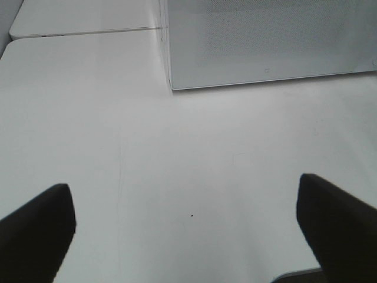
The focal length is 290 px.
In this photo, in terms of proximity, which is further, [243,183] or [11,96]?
[11,96]

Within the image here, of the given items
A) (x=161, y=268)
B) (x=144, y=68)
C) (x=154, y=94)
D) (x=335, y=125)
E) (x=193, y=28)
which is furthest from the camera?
(x=144, y=68)

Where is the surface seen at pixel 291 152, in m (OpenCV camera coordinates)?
(0.159, 0.036, 0.447)

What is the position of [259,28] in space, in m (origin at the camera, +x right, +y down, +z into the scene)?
(0.112, -0.157, 0.458)

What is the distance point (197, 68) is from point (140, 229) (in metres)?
0.272

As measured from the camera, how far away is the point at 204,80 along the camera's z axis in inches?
20.28

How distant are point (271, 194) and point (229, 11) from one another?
0.881 feet

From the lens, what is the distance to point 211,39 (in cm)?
45.9

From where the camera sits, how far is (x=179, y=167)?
0.431 m

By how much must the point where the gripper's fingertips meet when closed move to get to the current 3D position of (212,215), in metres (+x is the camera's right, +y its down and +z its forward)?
(0.033, 0.082, 0.259)

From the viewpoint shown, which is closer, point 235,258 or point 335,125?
point 235,258

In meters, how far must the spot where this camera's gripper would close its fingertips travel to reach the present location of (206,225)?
0.267

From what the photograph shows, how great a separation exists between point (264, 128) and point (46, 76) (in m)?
0.433

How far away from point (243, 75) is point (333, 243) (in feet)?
1.482

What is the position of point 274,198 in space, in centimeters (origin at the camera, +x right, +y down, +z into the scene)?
(11.8, 9.5, 39.6)

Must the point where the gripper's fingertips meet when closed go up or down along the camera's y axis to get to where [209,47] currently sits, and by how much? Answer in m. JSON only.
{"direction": "up", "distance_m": 0.163}

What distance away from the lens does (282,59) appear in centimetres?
51.2

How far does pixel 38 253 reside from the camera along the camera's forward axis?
0.310 feet

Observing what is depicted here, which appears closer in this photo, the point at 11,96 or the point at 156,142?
the point at 156,142

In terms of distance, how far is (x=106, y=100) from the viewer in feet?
1.744

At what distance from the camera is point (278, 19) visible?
45.3 cm

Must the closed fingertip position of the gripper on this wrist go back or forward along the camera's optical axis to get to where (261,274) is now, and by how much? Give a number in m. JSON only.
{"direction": "forward", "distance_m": 0.213}

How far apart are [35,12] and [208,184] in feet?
2.187

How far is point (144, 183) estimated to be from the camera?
0.414m

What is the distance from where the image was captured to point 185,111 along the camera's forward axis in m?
0.509

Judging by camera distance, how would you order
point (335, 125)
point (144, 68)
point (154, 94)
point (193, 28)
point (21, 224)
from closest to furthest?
1. point (21, 224)
2. point (193, 28)
3. point (335, 125)
4. point (154, 94)
5. point (144, 68)

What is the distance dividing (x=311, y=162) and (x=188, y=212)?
0.649 feet
